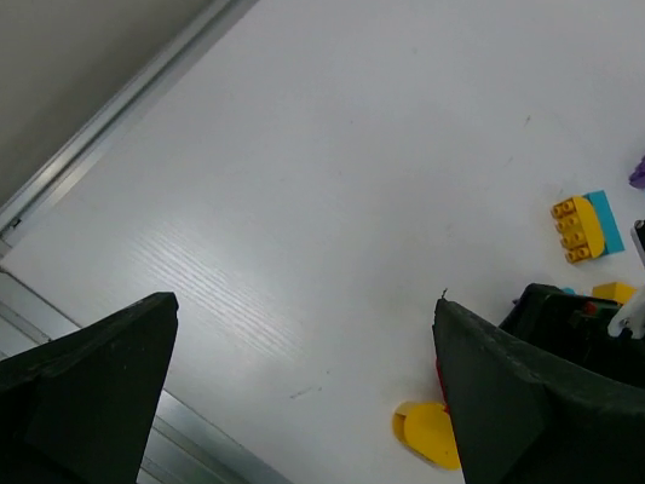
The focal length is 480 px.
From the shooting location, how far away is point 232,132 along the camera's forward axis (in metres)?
0.445

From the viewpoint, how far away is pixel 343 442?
0.394m

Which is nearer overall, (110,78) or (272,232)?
(272,232)

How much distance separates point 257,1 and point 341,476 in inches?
18.20

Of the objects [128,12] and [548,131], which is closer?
[128,12]

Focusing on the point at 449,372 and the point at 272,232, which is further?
the point at 272,232

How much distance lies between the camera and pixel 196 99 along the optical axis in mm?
447

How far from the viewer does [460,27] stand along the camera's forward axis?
0.526m

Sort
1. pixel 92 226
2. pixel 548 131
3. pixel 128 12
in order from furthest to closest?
pixel 548 131
pixel 128 12
pixel 92 226

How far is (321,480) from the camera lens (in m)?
0.383

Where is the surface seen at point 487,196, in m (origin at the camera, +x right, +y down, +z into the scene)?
(0.165, -0.045, 0.478)

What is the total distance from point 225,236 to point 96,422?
0.327 m

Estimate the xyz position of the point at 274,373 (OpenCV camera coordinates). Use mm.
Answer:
(-41, 111, 398)

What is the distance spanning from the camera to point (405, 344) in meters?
0.425

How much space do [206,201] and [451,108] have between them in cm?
26.9

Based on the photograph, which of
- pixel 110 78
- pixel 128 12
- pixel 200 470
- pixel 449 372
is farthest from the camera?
pixel 110 78

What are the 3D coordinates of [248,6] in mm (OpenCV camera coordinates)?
(-76, -242, 493)

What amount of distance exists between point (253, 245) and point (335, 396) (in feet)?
0.490

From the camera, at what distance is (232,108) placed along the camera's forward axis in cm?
45.2

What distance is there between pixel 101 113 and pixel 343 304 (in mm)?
289

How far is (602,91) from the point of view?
54.1 cm

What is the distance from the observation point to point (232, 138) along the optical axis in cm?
44.4

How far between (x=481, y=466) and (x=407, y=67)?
0.461 m
